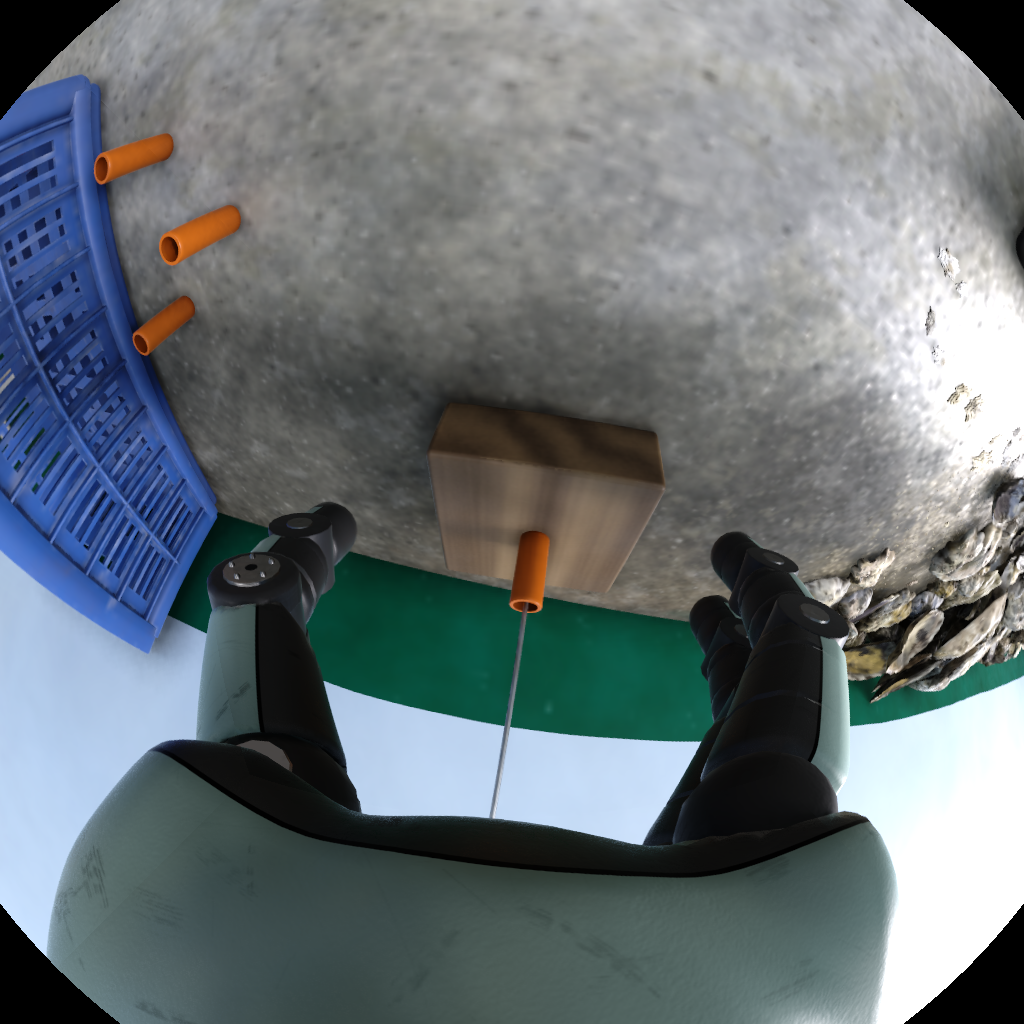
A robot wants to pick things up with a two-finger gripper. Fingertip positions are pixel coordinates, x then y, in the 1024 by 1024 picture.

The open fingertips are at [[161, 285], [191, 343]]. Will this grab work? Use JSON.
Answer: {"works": true}

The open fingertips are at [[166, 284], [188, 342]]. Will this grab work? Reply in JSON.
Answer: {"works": true}

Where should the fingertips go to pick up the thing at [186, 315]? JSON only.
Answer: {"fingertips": [[162, 289], [191, 339]]}

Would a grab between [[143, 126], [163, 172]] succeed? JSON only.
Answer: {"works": true}

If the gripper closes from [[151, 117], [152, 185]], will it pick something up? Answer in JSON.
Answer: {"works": true}

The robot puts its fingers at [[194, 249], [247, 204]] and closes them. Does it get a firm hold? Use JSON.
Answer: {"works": true}

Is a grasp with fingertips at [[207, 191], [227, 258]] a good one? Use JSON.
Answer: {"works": true}

